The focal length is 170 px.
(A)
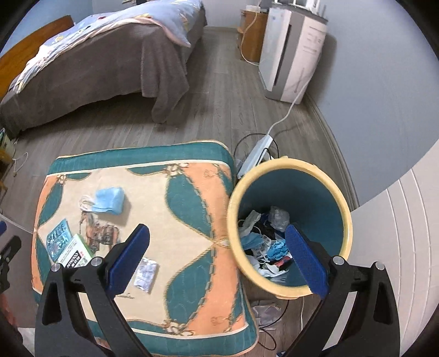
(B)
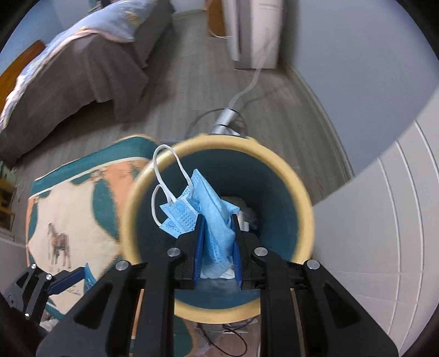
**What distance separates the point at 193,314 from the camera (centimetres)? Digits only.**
15.4

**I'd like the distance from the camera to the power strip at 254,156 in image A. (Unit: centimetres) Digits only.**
56.4

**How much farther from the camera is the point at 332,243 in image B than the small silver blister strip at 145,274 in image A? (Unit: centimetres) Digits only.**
6.1

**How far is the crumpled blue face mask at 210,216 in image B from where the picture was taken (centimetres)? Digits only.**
11.1

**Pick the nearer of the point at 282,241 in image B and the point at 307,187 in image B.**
point at 282,241 in image B

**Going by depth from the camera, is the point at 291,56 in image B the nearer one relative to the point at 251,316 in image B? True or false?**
False.

